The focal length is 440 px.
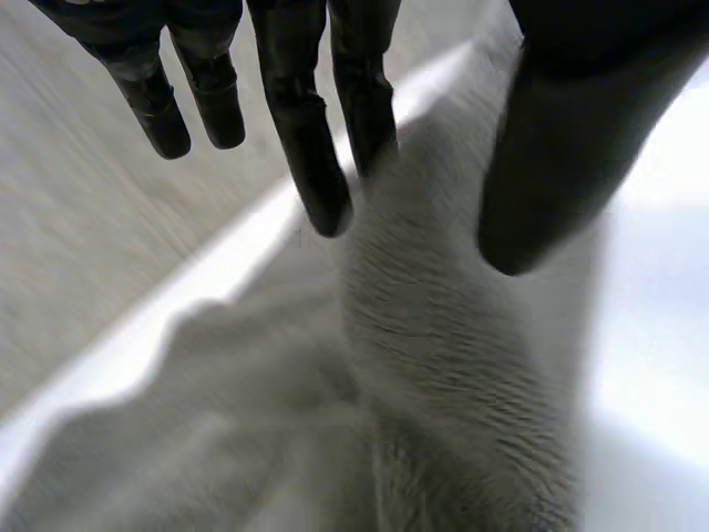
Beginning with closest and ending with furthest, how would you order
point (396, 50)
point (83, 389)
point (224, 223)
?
1. point (83, 389)
2. point (224, 223)
3. point (396, 50)

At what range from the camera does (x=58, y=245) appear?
1.820ft

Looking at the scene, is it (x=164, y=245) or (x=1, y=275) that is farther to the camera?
(x=164, y=245)

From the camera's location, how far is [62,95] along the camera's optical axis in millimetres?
554

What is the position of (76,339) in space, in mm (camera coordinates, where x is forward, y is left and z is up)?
(570, 368, -92)

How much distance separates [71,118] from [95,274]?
206 millimetres

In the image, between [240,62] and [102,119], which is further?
[240,62]

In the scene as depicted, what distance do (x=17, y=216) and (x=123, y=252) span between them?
0.409ft

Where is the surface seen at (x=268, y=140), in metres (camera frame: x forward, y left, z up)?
(0.735, 0.147, 0.219)

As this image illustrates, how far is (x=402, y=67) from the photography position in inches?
36.44

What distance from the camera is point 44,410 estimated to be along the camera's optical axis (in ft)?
1.584

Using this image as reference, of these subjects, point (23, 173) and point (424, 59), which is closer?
point (23, 173)

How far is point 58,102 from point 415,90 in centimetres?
56.6

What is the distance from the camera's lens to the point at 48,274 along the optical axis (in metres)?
0.549

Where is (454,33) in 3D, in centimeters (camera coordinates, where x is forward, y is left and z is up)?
(102.9, -23.6, 56.2)

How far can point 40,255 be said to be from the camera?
544 millimetres

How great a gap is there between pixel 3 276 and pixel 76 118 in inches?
8.67

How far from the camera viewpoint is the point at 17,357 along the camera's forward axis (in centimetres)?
53.1

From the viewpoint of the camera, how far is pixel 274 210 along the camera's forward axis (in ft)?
2.157

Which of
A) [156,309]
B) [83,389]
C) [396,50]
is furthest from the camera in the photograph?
[396,50]

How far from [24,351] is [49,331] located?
3.4 cm

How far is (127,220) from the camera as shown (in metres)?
0.606

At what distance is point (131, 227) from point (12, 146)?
0.160 metres
